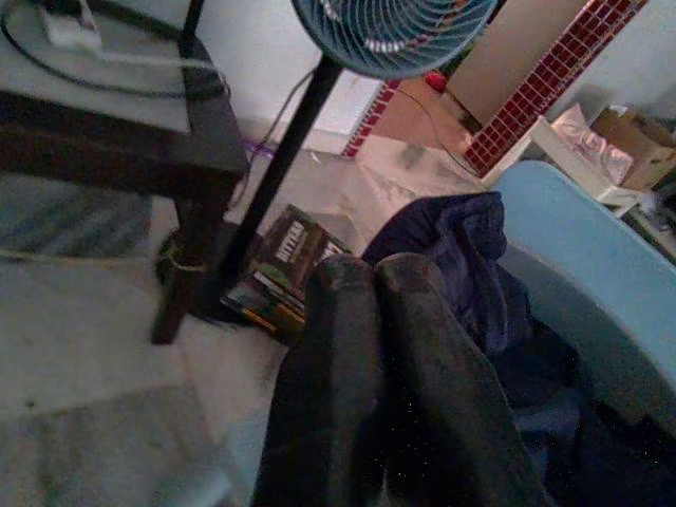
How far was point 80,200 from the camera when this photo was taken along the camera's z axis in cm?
95.0

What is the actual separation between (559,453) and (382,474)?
299mm

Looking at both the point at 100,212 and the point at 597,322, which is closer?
the point at 597,322

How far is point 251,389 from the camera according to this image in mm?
865

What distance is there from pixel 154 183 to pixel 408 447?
0.552m

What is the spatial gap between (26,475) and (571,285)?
773mm

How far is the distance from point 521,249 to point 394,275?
0.406 meters

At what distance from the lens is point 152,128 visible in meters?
0.547

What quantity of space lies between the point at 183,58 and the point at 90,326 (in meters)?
0.512

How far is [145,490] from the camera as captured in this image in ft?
2.182

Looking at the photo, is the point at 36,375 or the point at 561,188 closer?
the point at 561,188

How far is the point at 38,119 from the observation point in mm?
461

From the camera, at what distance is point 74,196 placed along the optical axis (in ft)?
3.100

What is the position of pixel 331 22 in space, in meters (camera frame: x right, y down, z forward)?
(-0.012, -0.295, 0.545)

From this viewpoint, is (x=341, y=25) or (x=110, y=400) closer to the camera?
(x=341, y=25)

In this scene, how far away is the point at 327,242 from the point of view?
3.364ft

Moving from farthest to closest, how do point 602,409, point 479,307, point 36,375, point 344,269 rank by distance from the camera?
1. point 36,375
2. point 602,409
3. point 479,307
4. point 344,269

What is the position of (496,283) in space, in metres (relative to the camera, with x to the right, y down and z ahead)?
(0.106, 0.021, 0.289)

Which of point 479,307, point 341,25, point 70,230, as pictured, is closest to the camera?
point 479,307

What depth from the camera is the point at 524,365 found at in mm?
364

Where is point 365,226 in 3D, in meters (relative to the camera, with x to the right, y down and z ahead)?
(0.085, -0.086, 1.431)

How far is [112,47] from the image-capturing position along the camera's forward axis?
0.633 m

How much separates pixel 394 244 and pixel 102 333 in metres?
0.713
